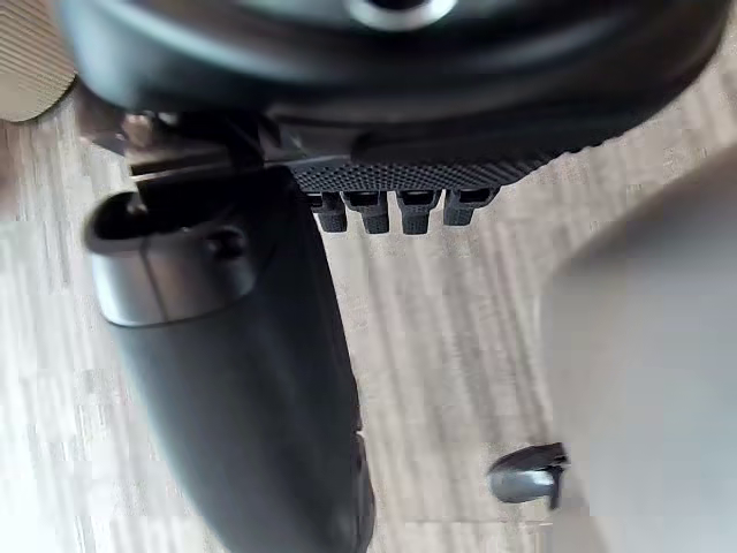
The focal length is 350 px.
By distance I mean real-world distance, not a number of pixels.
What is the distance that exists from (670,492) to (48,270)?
1.170m

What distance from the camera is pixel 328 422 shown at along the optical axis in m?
0.067

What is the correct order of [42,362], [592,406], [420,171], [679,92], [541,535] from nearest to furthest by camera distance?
1. [679,92]
2. [420,171]
3. [592,406]
4. [541,535]
5. [42,362]

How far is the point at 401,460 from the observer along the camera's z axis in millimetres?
660

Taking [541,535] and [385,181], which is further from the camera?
[541,535]

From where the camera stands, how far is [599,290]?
0.134 meters

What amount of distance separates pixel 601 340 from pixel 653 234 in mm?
41

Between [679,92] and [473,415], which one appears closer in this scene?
[679,92]

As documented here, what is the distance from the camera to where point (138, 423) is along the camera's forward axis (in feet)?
2.594

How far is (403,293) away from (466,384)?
198 mm

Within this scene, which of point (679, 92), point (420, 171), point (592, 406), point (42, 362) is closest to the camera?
point (679, 92)

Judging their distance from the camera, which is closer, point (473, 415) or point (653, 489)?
point (653, 489)

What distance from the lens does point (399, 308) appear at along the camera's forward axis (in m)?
0.659

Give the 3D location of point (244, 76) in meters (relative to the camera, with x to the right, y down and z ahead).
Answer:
(-0.017, -0.026, 0.044)

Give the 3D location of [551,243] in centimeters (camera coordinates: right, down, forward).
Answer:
(29.1, -6.4, 57.6)

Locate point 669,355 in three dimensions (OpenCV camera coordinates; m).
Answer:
(0.088, 0.022, 0.104)

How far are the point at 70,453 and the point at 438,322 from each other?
0.971 metres

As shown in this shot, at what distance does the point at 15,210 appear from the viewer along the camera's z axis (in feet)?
2.863

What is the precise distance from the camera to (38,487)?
2.954 feet

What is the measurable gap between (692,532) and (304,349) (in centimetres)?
11.2

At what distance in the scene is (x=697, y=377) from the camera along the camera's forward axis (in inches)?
3.76

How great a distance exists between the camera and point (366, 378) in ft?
2.238

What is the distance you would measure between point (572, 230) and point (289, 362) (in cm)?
61.7
